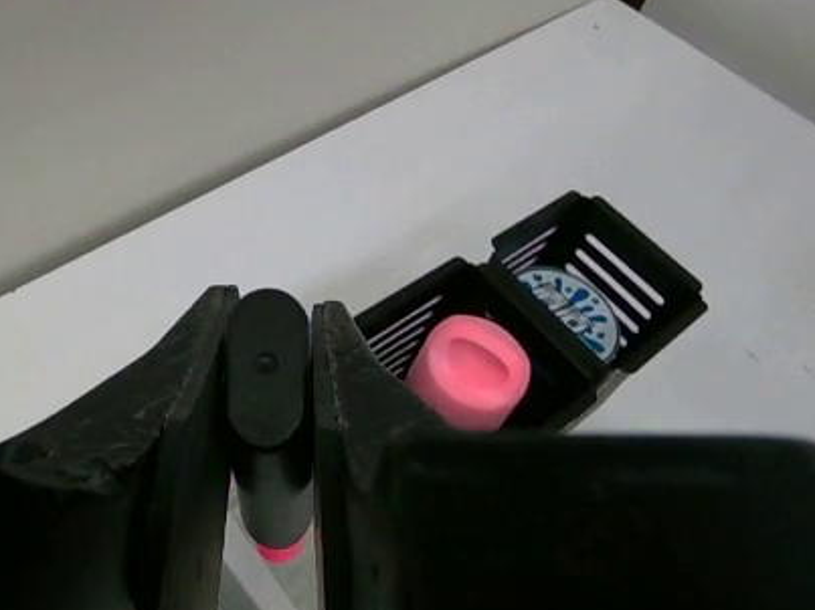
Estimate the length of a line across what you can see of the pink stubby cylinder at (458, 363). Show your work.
Physical size: about 4.1 cm
Endpoints: (425, 341), (518, 403)
Apparent size = sqrt((518 - 425)^2 + (403 - 341)^2) = 112 px
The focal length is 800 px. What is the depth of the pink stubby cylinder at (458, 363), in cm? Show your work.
Distance = focal length * physical size / apparent size = 800 * 4.1 / 112 = 29.3 cm
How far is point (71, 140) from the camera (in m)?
0.394
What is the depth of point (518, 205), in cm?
54.9
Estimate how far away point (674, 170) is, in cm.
60.6
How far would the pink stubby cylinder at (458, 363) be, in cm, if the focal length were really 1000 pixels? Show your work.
Distance = focal length * physical size / apparent size = 1000 * 4.1 / 112 = 36.6 cm
